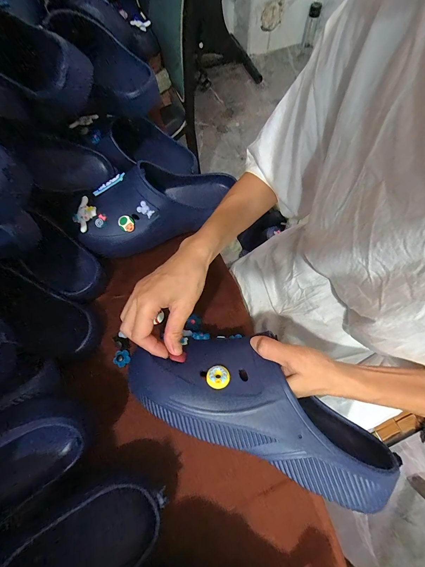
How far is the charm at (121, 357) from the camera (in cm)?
40.0
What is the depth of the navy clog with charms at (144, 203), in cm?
43.7
